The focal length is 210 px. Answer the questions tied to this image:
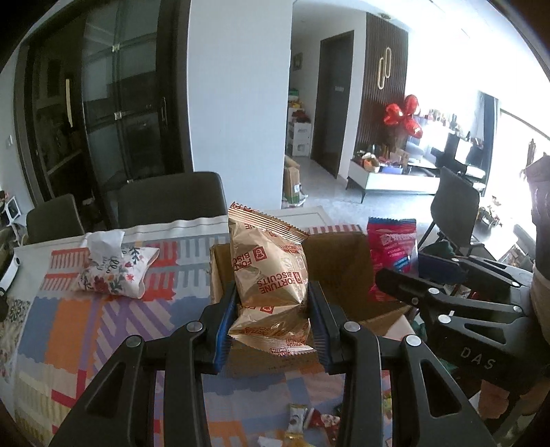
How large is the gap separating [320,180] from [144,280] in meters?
2.588

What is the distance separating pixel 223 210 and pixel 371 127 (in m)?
2.261

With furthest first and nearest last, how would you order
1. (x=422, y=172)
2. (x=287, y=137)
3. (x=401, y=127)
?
(x=287, y=137) > (x=422, y=172) > (x=401, y=127)

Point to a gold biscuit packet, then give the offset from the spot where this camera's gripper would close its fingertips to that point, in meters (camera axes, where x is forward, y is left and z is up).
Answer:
(269, 272), offset (-0.034, 0.001, 0.017)

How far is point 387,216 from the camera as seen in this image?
2053mm

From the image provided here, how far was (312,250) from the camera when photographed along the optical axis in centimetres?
31.3

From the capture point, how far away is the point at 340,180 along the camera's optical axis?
267.5 cm

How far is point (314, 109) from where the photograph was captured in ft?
9.681

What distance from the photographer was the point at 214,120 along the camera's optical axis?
3.538 ft

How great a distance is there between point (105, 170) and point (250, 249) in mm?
1643

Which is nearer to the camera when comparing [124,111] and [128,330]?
[128,330]

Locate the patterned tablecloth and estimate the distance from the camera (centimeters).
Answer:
[113,326], 29.8 centimeters

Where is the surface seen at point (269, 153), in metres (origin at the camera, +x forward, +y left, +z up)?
(1.302, 0.020, 0.517)

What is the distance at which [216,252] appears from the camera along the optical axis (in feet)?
0.916

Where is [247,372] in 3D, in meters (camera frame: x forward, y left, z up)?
(0.235, 0.033, -0.183)

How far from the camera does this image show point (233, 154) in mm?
1245

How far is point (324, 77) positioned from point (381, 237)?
11.307ft

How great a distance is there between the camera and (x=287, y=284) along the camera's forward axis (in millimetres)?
96

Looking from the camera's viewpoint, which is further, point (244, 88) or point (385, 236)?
point (244, 88)
